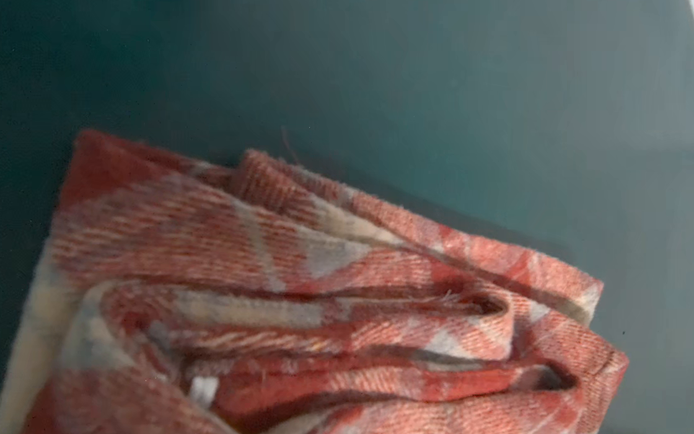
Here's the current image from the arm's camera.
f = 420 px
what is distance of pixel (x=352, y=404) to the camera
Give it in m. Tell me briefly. Estimated at 0.121 metres.
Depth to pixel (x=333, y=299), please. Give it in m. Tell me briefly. About 0.129 metres from the camera.
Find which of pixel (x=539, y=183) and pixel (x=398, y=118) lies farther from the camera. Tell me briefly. Pixel (x=539, y=183) sits farther back.
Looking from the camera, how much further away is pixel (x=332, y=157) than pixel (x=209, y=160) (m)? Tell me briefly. Around 0.026 metres deeper.
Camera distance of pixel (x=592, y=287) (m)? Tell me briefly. I'd say 0.233 metres.
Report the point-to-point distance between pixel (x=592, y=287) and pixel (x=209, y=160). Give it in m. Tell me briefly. Looks like 0.219 metres.
